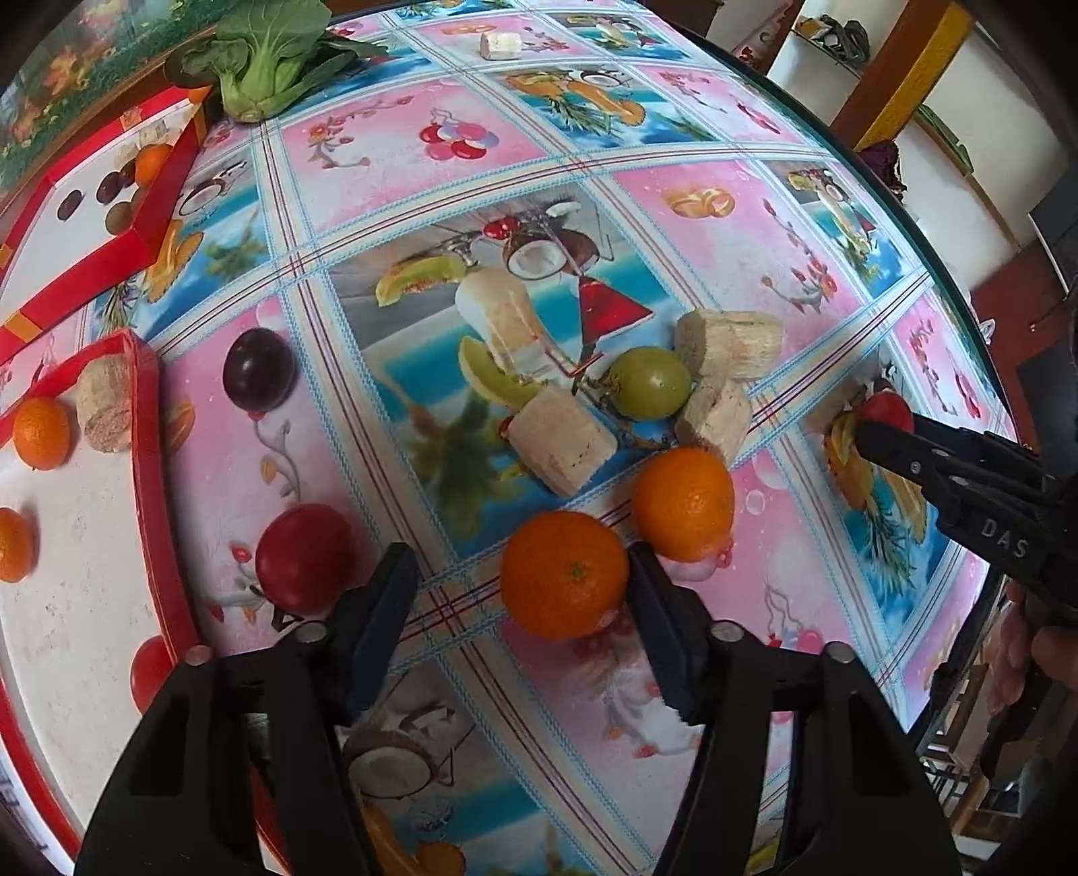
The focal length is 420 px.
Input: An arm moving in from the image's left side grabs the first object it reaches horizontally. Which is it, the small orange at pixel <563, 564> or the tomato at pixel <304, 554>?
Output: the tomato
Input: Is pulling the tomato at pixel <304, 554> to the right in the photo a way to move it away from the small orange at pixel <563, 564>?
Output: no
